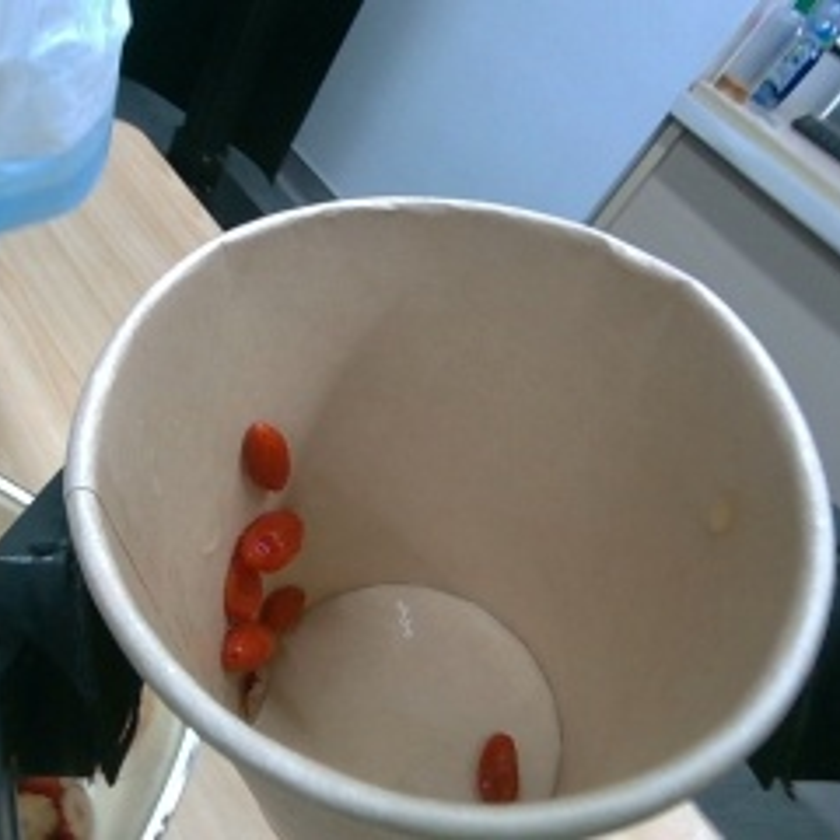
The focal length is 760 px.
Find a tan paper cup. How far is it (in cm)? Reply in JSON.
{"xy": [565, 568], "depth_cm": 13.2}
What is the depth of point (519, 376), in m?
0.119
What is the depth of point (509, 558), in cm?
14.9
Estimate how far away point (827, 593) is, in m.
0.065
